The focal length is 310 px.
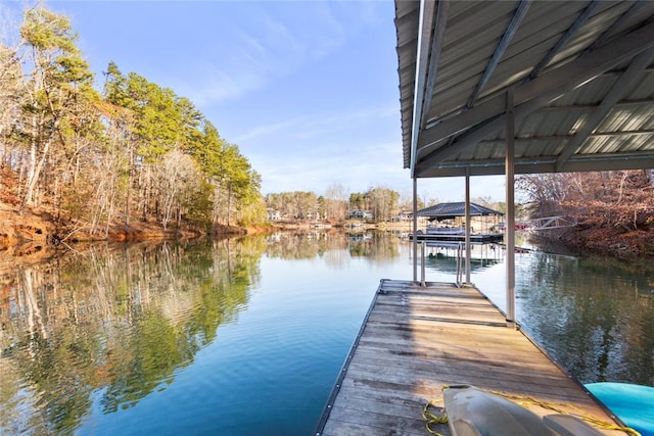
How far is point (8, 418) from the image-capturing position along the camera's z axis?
2973 mm

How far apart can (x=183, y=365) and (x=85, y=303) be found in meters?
4.35

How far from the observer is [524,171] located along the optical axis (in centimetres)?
576

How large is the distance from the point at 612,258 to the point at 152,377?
55.9 feet

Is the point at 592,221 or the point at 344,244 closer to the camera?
the point at 592,221

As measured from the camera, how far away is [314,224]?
65750mm

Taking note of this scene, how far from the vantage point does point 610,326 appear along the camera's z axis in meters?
5.30

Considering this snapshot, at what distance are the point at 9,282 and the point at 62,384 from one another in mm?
7594

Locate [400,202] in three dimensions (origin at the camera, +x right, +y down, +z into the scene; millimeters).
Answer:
(16510, -3464, 69938)

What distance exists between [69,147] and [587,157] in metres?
25.0

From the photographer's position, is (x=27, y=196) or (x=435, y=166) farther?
(x=27, y=196)

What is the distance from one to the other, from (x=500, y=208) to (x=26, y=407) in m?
63.4

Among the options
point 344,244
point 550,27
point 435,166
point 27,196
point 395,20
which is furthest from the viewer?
point 344,244

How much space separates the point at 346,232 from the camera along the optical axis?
1886 inches

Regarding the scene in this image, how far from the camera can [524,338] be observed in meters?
3.27

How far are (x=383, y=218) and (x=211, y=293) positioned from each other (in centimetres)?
5647

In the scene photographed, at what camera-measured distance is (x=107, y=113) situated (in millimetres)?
22094

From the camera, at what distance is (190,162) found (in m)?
29.0

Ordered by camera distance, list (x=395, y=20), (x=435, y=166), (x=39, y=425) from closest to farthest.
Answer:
(x=395, y=20), (x=39, y=425), (x=435, y=166)

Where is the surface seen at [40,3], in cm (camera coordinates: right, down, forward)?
(-1472, -1102, 1589)

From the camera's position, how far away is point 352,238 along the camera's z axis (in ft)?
105

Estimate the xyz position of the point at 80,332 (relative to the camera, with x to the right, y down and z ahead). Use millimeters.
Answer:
(-4155, 1927, 5211)

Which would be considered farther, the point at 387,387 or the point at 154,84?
the point at 154,84
